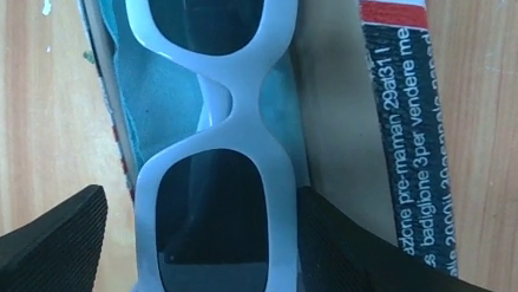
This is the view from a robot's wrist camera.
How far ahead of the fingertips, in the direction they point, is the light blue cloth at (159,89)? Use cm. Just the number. 1.9
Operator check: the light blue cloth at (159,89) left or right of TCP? left
